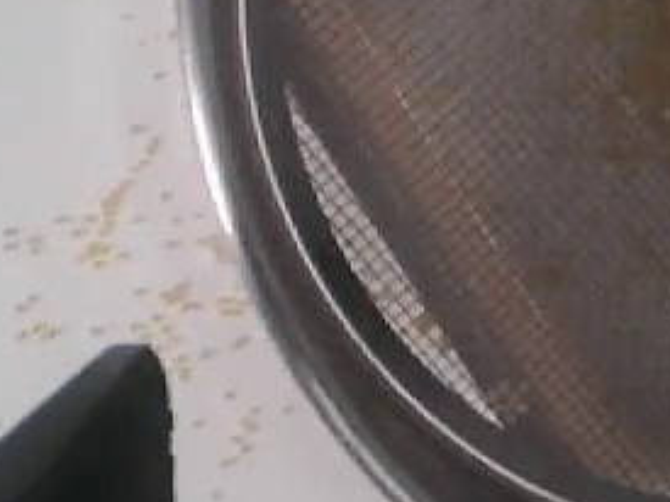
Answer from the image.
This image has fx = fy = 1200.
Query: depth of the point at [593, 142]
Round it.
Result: 8in
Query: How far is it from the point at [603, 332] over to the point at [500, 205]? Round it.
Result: 1in
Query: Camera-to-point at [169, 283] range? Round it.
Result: 9in
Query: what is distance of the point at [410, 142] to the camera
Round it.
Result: 8in
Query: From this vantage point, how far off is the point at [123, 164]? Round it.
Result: 9in
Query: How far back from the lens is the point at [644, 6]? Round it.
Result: 8in
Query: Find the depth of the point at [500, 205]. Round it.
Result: 8in
